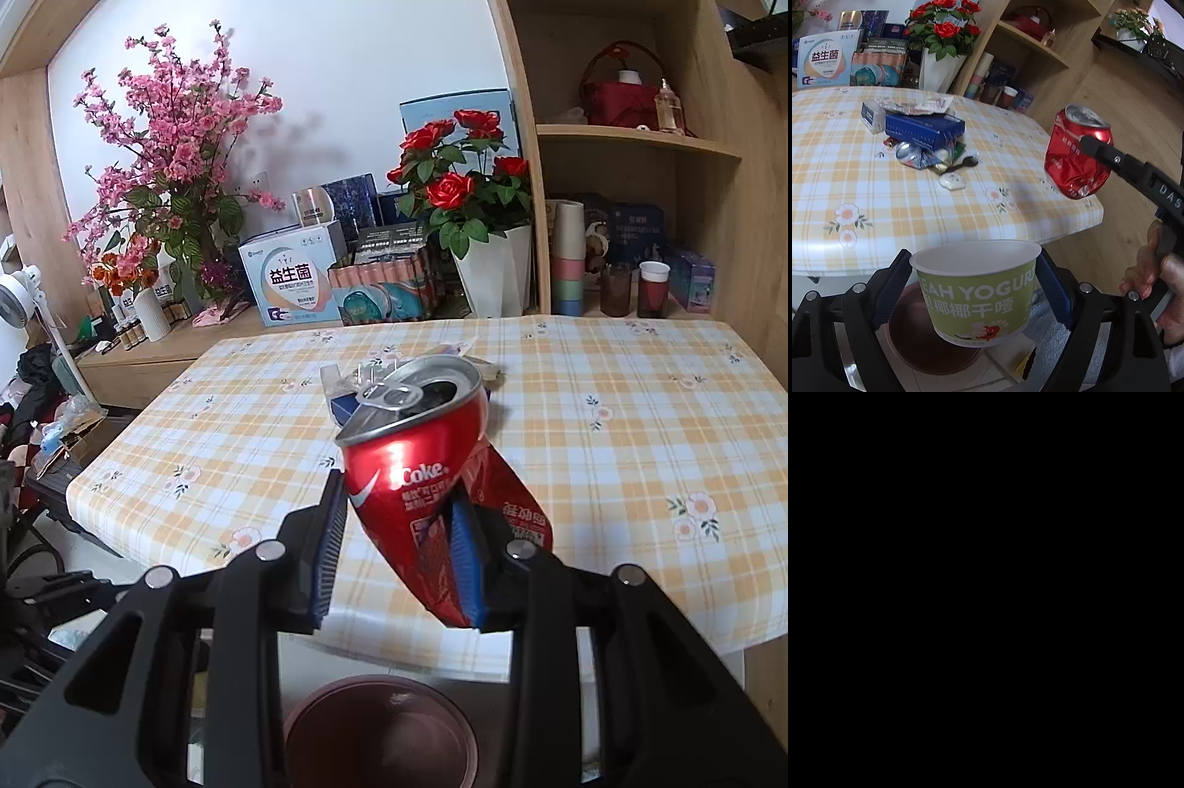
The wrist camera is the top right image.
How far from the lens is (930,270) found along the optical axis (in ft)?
0.265

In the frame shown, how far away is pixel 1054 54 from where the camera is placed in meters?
0.581

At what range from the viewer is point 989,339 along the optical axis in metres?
0.077

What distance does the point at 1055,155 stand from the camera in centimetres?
18.3

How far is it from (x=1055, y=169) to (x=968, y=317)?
0.538 ft

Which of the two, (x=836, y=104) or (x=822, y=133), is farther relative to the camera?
(x=836, y=104)

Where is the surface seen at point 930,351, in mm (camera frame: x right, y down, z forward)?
(-176, 507, 426)

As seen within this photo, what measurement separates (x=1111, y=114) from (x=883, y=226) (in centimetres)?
90.5

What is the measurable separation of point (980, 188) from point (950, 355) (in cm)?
51.4

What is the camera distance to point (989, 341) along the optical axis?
0.077 m

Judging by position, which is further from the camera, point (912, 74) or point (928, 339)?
point (912, 74)

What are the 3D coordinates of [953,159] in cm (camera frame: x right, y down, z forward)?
(-6.8, -7.2, 35.5)

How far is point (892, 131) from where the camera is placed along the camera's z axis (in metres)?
0.298

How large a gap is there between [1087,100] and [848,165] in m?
0.966

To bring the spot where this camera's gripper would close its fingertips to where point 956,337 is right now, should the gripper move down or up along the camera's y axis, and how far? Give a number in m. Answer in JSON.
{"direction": "down", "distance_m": 0.039}

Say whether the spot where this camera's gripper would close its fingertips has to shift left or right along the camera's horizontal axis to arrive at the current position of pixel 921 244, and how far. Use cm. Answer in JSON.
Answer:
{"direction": "left", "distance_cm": 8.0}

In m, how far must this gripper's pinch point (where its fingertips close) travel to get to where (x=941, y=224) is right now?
0.154

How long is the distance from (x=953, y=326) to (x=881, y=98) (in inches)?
23.00

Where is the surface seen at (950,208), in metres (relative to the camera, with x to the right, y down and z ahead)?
(-0.060, 0.021, 0.300)

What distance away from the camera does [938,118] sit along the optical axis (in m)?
0.370

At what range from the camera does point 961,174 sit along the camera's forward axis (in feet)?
1.195

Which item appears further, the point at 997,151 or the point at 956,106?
the point at 956,106

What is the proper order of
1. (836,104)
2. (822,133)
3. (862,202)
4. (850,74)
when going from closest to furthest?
1. (862,202)
2. (822,133)
3. (836,104)
4. (850,74)

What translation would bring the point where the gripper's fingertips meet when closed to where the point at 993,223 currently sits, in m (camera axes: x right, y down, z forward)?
(0.022, 0.010, 0.190)

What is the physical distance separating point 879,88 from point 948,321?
0.664 metres

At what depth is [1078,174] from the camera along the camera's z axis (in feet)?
0.569

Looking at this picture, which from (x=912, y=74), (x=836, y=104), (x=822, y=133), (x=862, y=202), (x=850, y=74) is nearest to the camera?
(x=862, y=202)
